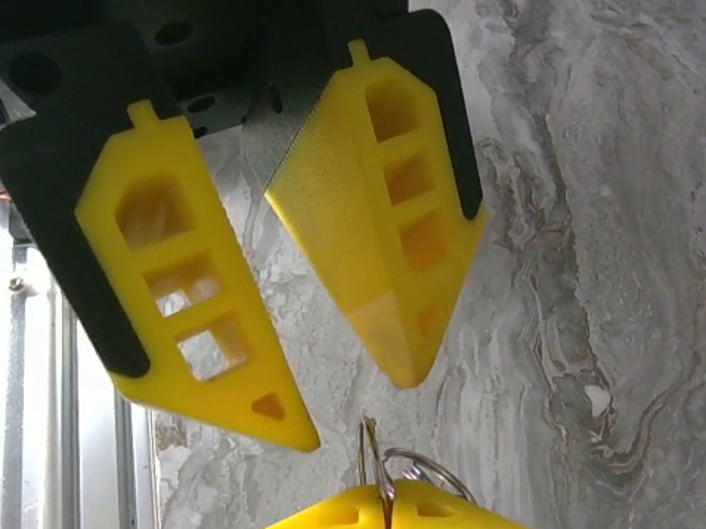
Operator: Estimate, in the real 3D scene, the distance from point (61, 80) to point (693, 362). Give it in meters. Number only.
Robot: 0.447
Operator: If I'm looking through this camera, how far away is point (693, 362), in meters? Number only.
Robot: 0.408
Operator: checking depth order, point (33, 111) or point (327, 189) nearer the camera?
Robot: point (33, 111)
